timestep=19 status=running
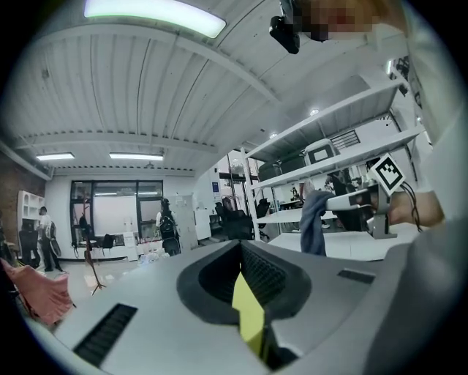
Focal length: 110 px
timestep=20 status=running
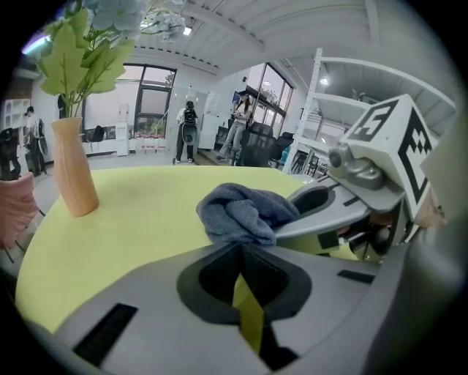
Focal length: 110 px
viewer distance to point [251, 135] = 4.9 feet
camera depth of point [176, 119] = 8.0 feet
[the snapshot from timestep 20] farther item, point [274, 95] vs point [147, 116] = Point [274, 95]
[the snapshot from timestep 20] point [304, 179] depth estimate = 3.9 feet
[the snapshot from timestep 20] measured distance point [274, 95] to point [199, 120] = 14.9 feet
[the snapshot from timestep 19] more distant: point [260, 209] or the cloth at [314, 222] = Point [260, 209]
